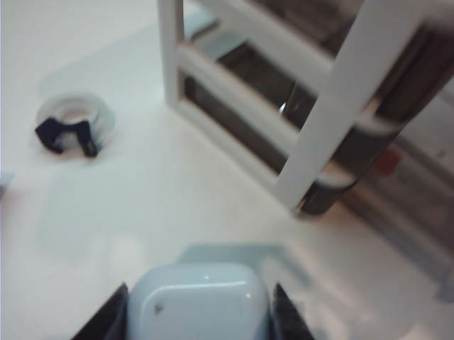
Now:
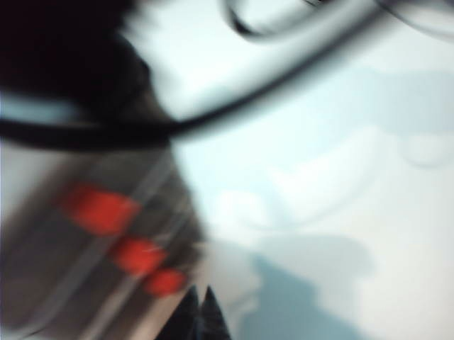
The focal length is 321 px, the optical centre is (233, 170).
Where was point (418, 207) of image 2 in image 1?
out of view
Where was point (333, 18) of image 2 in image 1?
out of view
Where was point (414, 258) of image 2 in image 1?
out of view
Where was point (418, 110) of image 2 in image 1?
out of view
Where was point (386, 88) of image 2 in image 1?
out of view
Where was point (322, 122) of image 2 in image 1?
out of view
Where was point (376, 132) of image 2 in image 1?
out of view
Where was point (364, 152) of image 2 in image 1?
out of view
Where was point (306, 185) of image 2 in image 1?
out of view
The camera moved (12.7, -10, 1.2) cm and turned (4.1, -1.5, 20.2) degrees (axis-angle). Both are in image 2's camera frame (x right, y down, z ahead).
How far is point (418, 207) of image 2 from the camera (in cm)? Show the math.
Match in image 1: out of view, so can't triangulate
Estimated depth ≈ 26.2 cm
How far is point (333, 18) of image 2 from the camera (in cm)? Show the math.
Match in image 1: out of view, so can't triangulate
Estimated depth ≈ 42.8 cm
